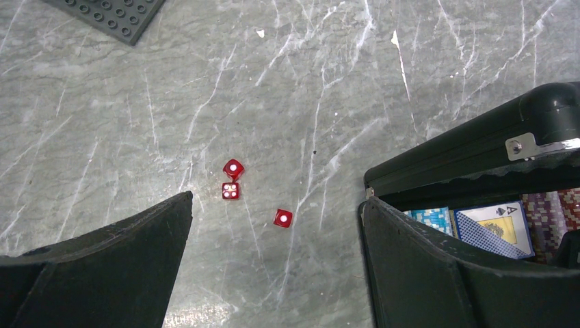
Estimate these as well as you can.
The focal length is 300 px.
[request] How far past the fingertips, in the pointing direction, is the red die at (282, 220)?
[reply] That'd be 7.3 cm.
